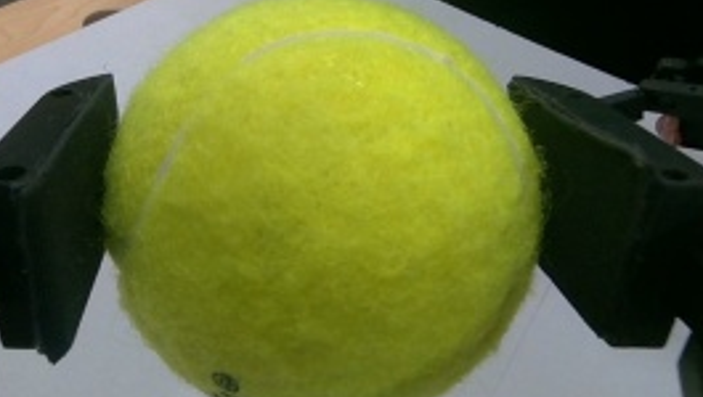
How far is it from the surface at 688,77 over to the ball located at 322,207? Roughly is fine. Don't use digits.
thirty-nine centimetres
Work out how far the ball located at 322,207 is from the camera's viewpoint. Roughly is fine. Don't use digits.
six centimetres
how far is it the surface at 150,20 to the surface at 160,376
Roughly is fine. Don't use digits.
thirty-two centimetres
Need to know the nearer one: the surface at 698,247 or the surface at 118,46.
the surface at 698,247
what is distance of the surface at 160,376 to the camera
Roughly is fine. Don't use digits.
twenty-seven centimetres
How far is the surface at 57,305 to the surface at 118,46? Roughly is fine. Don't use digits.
forty-one centimetres
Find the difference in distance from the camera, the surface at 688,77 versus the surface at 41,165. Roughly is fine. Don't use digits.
thirty-one centimetres
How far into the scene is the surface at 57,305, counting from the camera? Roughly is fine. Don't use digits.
seven centimetres
